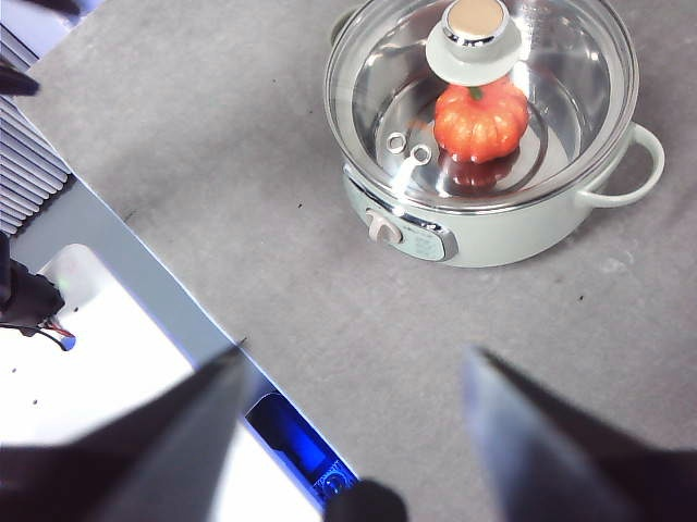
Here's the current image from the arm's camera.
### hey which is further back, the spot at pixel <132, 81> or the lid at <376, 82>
The spot at pixel <132, 81> lies farther out.

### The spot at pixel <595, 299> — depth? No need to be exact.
18 in or so.

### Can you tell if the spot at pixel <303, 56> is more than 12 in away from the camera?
yes

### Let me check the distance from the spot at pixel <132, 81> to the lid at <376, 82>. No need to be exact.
approx 15 in

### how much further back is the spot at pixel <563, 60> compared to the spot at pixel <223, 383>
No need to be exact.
13 in more distance.

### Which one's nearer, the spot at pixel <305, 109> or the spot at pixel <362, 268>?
That's the spot at pixel <362, 268>.

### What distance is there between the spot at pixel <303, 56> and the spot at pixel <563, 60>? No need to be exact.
About 13 in apart.

